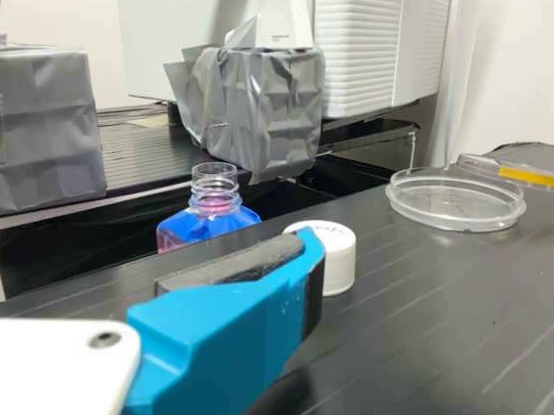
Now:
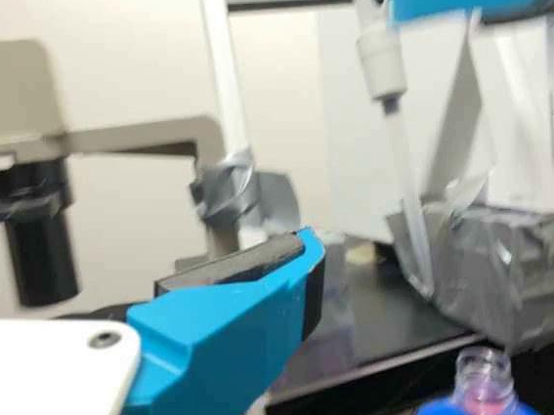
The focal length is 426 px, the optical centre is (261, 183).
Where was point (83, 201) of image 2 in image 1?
out of view
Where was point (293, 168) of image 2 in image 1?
[97, 37]
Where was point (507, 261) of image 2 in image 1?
[257, 89]
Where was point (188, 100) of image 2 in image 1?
out of view
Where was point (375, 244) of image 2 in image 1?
[170, 109]
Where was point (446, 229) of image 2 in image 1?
[214, 68]
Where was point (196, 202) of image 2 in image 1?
out of view
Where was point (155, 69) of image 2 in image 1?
out of view
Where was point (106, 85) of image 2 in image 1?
out of view
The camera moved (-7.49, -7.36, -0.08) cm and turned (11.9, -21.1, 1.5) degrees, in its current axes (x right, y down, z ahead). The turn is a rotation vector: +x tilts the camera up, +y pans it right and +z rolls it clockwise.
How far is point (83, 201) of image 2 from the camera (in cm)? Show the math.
Same point in image 1: out of view, so can't triangulate
Depth ≈ 107.6 cm
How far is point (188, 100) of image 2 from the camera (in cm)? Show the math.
Same point in image 1: out of view, so can't triangulate
Depth ≈ 108.9 cm
